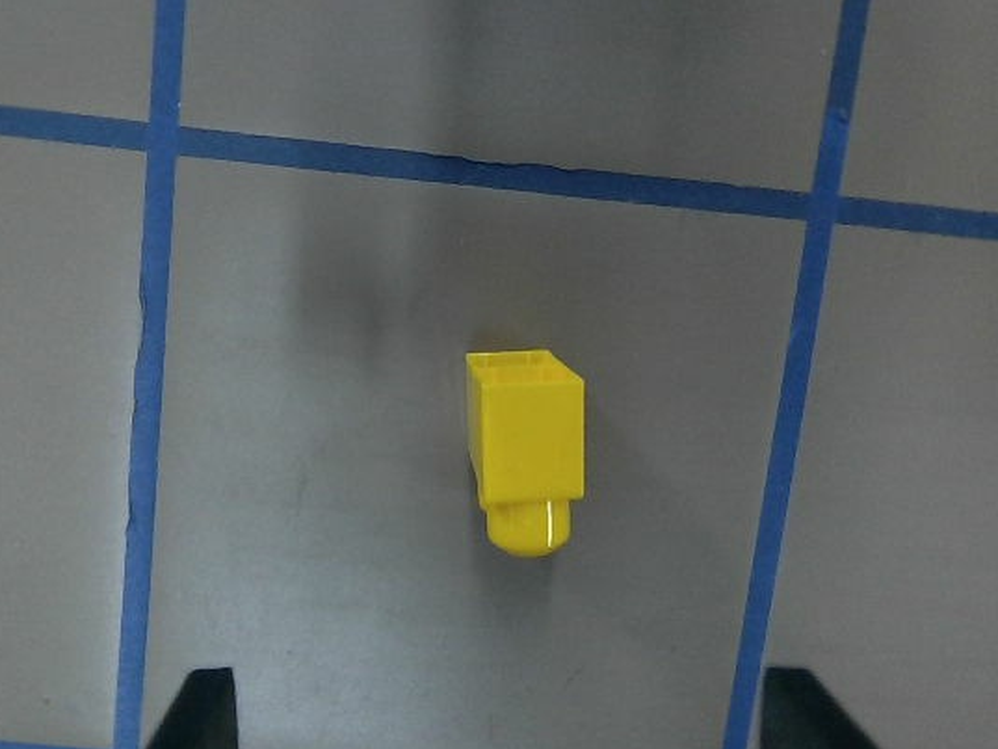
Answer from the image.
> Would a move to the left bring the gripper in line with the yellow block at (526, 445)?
No
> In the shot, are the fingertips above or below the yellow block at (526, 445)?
Below
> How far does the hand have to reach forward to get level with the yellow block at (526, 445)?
0.102 m
